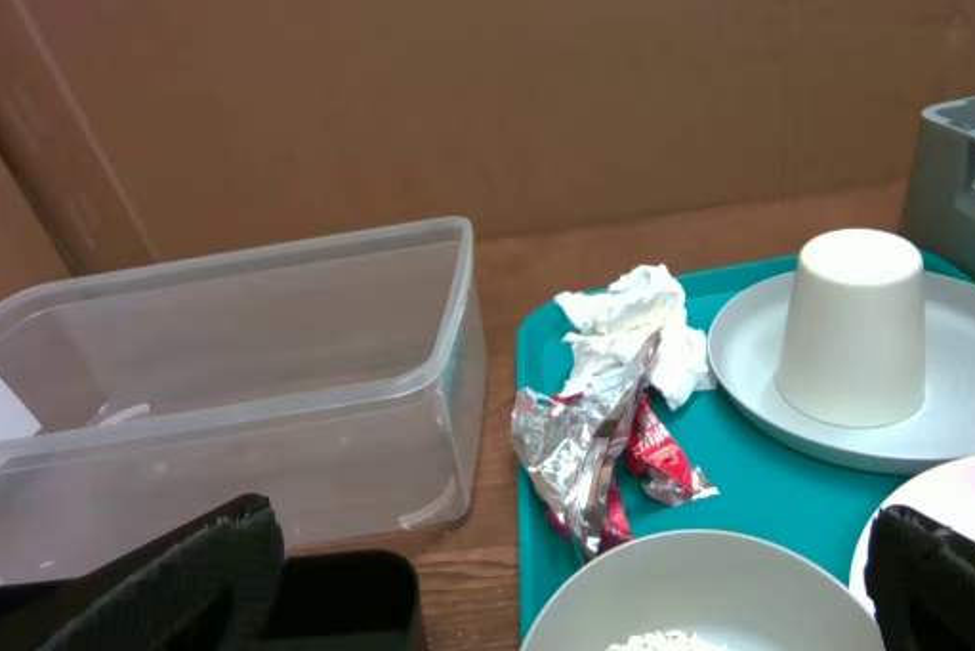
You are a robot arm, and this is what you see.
Which is closer, the white cup or the foil wrapper near <571, 430>, to the gripper fingertips? Answer in a sentence. Answer: The closer one is the foil wrapper.
